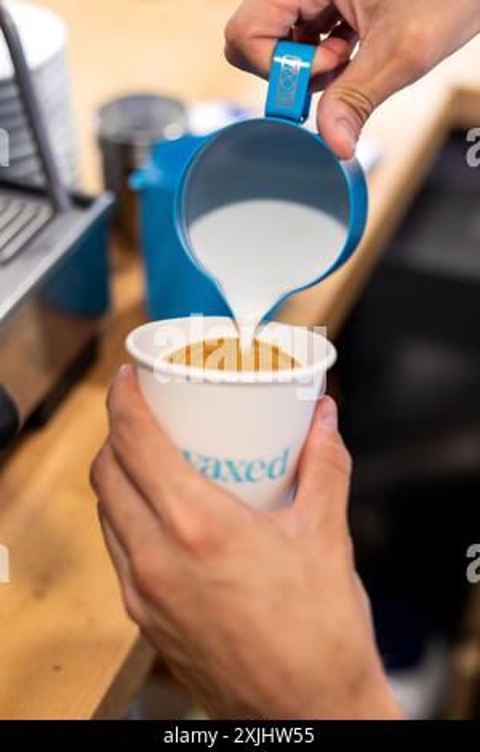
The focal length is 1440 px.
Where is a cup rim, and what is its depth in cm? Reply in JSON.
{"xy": [228, 375], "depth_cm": 52.7}
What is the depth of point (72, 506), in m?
0.72
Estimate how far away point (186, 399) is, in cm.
53.9
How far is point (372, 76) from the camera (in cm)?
61.9
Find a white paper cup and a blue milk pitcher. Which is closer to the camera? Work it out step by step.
White paper cup: pixel (234, 405), depth: about 53.6 cm
Blue milk pitcher: pixel (272, 186), depth: about 66.2 cm
Comparison: 53.6 < 66.2
Closer to the camera: white paper cup
